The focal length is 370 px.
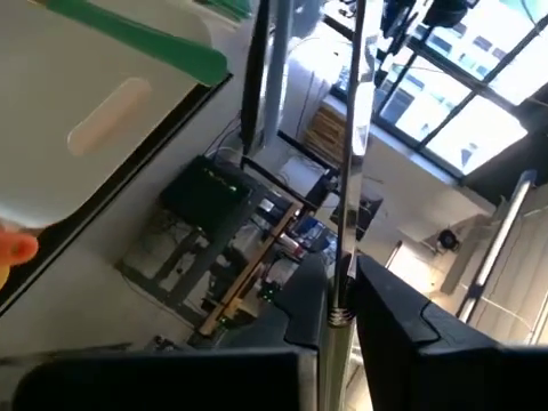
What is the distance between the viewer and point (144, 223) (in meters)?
2.886

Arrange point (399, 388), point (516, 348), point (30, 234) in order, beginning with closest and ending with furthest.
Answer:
point (516, 348) < point (399, 388) < point (30, 234)

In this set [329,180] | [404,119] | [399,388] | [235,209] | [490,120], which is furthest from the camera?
[404,119]

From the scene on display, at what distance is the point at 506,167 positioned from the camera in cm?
421.3

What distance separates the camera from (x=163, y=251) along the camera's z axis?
121.84 inches

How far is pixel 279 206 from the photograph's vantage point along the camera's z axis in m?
3.204

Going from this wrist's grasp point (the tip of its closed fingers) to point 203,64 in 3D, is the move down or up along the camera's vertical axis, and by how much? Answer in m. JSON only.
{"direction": "up", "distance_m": 0.100}

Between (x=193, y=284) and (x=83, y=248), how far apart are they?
883 millimetres

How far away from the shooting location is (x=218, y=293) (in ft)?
10.174

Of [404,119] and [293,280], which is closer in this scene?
[293,280]

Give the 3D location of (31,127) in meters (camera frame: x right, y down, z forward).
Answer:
(-0.129, -0.042, 0.209)

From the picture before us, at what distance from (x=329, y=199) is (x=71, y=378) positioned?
3263 millimetres

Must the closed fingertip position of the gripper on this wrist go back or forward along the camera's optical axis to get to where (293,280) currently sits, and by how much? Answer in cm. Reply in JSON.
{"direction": "back", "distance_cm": 2.1}

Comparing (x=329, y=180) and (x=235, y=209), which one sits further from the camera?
(x=329, y=180)

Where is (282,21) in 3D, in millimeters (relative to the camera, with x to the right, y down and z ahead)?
(7, -140, 280)

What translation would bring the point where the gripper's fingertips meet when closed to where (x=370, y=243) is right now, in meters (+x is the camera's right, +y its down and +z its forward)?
(1.393, 0.539, 5.189)

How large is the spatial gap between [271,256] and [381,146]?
2.814m

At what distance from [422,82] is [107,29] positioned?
15.146ft

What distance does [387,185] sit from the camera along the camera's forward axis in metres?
5.094

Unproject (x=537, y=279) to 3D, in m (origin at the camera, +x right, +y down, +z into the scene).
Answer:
(2.480, 0.696, 3.251)

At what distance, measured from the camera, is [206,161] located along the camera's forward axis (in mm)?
2955

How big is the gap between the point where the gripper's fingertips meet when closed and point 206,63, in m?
0.162

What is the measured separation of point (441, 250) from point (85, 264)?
4.250 metres

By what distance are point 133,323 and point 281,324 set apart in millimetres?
4343

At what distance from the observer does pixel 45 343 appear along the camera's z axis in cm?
268.0

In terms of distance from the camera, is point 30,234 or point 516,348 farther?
point 30,234

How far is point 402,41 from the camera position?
2.380 meters
